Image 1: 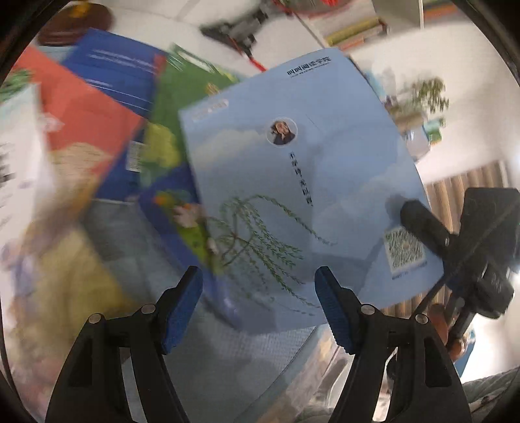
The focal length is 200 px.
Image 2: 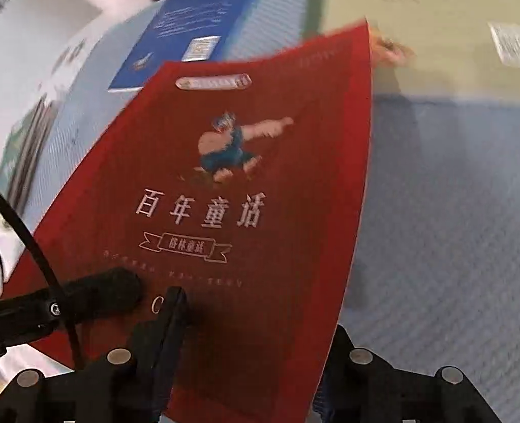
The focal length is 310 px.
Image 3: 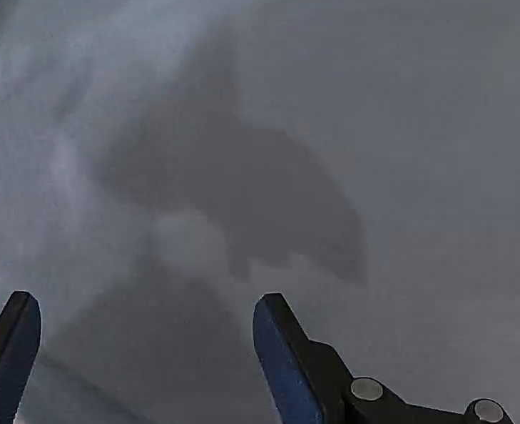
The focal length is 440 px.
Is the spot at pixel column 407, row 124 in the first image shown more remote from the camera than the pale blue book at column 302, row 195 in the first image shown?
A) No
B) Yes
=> B
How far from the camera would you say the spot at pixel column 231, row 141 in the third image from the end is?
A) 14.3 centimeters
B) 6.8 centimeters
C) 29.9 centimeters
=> A
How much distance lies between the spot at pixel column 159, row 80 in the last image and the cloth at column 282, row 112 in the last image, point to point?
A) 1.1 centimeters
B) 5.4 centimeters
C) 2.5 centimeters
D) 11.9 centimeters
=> B
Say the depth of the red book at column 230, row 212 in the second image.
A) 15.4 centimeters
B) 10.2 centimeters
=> A
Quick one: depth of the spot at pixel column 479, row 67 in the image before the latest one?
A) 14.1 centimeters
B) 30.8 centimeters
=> A
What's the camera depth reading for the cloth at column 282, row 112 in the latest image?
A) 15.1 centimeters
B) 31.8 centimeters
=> A
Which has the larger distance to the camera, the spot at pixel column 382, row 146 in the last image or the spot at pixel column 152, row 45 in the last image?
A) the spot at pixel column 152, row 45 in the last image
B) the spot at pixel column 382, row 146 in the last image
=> A
